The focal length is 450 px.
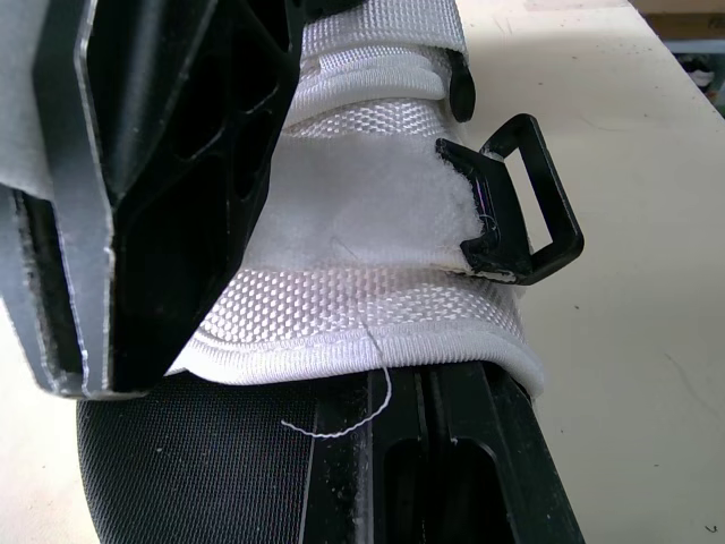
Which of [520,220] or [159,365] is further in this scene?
[520,220]

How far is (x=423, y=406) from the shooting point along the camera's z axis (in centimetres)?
6.2

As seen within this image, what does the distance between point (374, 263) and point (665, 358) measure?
0.361 feet

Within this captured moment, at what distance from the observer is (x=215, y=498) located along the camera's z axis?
0.076 meters

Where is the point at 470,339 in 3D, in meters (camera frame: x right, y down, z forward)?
(0.016, 0.011, 0.067)

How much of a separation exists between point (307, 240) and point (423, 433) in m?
0.037

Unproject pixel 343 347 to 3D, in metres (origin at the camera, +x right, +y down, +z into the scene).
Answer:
(-0.003, 0.012, 0.068)

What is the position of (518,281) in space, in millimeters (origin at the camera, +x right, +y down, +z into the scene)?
(28, 2, 82)

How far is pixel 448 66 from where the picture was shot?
111 millimetres

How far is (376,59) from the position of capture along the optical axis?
0.099m

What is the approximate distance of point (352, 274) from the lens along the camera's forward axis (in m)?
0.075

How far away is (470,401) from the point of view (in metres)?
0.061

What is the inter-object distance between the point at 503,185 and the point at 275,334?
0.054 meters

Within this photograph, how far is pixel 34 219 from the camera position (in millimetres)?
49

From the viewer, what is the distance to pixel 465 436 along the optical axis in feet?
0.186

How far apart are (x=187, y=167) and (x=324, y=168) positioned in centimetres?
3.3

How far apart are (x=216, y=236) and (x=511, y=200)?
5.8cm

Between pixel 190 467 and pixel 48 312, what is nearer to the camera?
pixel 48 312

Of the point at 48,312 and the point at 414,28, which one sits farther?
the point at 414,28

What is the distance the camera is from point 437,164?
88 mm

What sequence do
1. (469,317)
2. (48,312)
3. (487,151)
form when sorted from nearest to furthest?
(48,312), (469,317), (487,151)

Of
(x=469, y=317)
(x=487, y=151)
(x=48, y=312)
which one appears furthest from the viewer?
(x=487, y=151)
